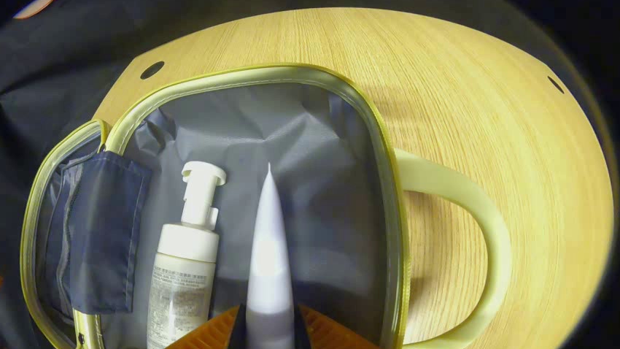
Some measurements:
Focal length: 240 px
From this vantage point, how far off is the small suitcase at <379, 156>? around 12.8 centimetres
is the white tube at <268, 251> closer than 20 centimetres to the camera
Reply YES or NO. YES
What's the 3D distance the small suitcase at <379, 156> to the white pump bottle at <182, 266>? around 14.3 centimetres
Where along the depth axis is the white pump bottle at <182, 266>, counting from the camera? around 12.5 centimetres
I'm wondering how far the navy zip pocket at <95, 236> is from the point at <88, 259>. around 2.1 centimetres
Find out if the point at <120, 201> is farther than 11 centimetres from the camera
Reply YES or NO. YES
